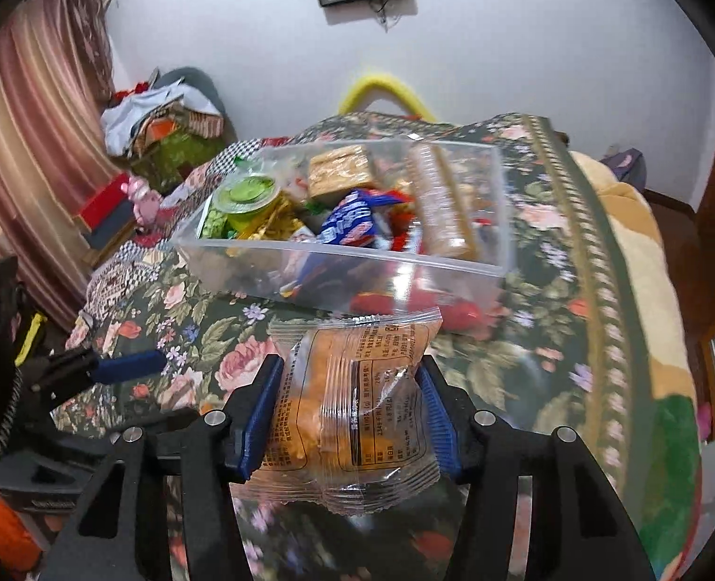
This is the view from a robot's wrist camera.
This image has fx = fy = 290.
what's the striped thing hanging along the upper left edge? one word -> Curtain
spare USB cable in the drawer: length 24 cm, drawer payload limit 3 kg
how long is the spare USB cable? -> The spare USB cable is 24 cm long.
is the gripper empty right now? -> No, it's holding a wrapped item.
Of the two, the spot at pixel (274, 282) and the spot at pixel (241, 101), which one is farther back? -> spot at pixel (241, 101)
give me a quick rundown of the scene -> A gripper with blue pads is holding a clear-wrapped, orange-brown snack over a bed with a dark floral cover. Behind it is an open clear plastic bin full of packaged items. There's a pile of cloth and a small pink toy off to the left, with a plain pale wall at the back.
